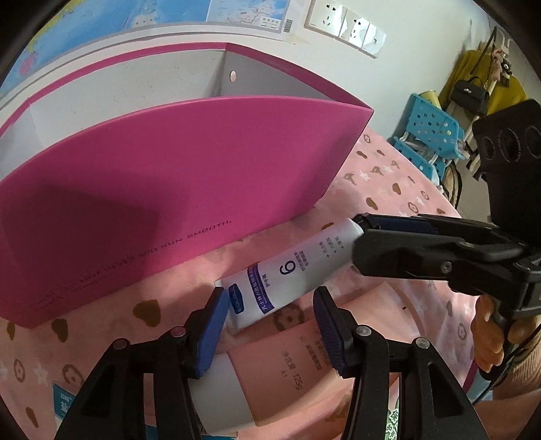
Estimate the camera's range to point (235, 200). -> It's 10.8 cm away.
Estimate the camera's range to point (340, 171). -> It's 23.1 cm away.
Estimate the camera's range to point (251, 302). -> It's 11.1 cm away.
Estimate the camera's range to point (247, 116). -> It's 6.8 cm away.
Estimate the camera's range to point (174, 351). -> It's 6.2 cm away.
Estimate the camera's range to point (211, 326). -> It's 8.1 cm away.
